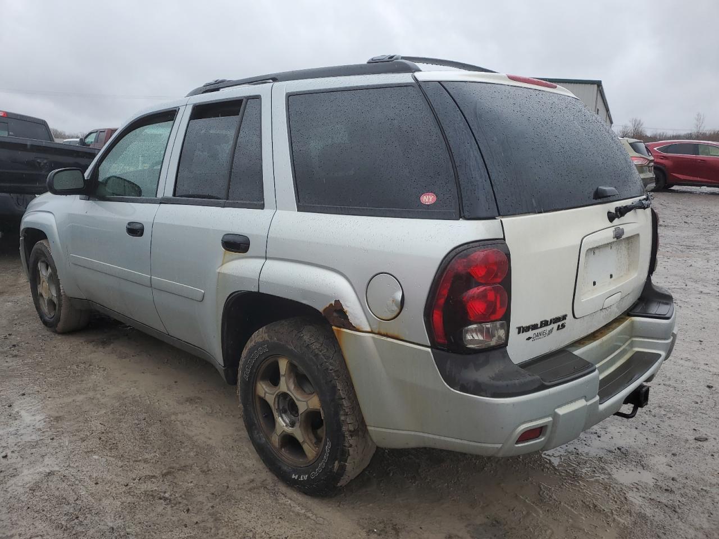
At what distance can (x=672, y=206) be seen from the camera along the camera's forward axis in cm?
1412

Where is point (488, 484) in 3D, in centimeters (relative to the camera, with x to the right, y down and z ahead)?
(62, 103, 267)

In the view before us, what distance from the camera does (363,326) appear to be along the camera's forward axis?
83.4 inches

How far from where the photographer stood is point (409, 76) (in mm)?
2256

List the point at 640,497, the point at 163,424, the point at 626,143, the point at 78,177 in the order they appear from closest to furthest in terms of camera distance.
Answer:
the point at 640,497, the point at 163,424, the point at 78,177, the point at 626,143

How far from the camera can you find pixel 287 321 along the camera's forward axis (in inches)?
98.3

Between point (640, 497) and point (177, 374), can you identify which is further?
point (177, 374)

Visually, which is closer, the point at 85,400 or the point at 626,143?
the point at 85,400

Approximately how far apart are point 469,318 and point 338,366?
61cm

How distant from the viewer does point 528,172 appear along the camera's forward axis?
2.17 m

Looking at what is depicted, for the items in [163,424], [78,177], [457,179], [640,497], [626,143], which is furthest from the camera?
[626,143]

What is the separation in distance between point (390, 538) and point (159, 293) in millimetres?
1827

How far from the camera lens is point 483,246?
192cm

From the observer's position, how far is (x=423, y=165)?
2.10 metres

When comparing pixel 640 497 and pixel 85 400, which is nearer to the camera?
pixel 640 497

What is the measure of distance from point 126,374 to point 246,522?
189cm

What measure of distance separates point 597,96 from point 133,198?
98.1 feet

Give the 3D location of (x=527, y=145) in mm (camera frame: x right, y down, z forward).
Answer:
(671, -497, 2234)

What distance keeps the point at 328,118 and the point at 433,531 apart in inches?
71.6

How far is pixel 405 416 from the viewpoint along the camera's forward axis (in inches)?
82.9

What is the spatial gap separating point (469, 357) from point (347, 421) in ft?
2.00

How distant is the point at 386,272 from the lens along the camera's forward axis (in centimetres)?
204

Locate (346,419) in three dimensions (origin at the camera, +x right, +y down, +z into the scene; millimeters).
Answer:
(-53, 604, 2250)
